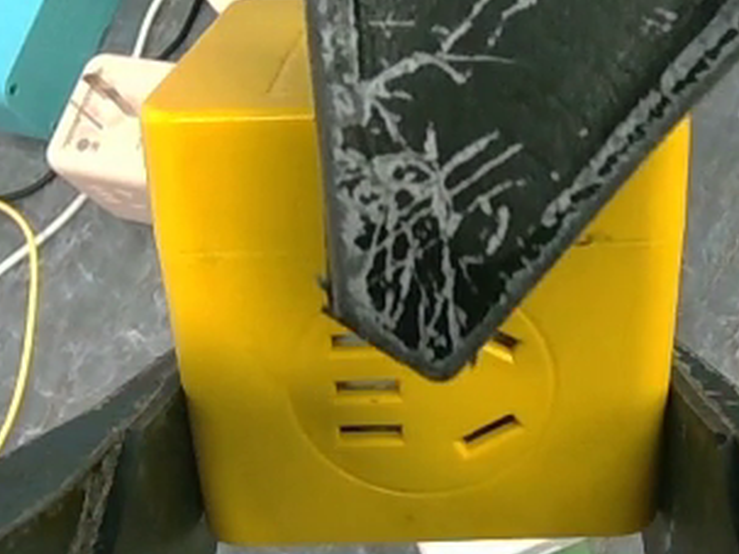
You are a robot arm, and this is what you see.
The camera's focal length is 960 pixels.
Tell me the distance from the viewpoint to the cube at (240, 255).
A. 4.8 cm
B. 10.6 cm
B
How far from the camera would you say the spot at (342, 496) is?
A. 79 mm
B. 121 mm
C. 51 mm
B
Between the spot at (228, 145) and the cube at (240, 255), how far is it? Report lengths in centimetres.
1.3 cm
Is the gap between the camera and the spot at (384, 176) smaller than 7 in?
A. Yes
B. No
A
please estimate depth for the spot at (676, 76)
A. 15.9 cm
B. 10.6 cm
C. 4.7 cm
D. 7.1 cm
D
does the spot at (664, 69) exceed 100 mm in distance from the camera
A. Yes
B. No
B
